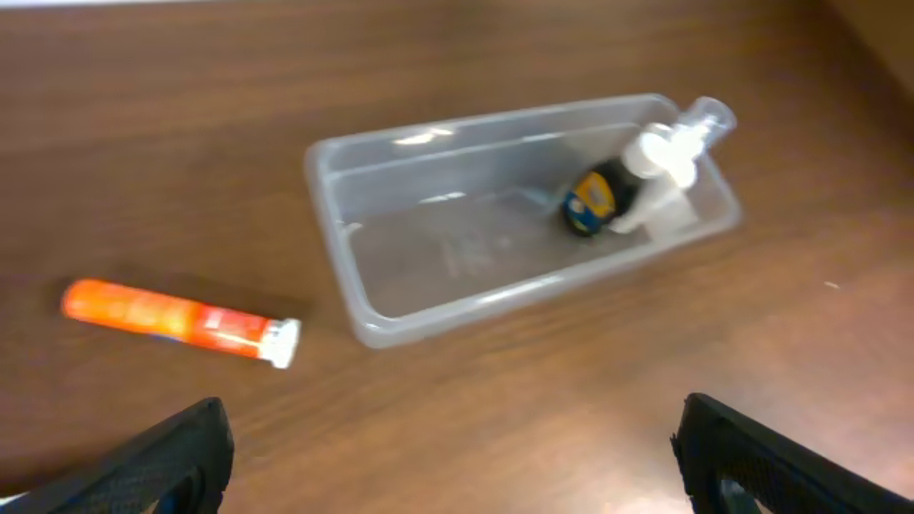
<question>To reach the orange tube, does the dark bottle need to go left or right, judging by the image?</question>
<answer>left</answer>
<question>In the photo, is the container at (414, 286) right or left of the orange tube?</question>
<answer>right</answer>
<question>Determine whether the dark bottle is down or up from the container at (414, 286) in the image.</question>
<answer>up</answer>
<question>To get the dark bottle to the orange tube, which way does it have to go in the frame: down or up?</question>
<answer>down</answer>
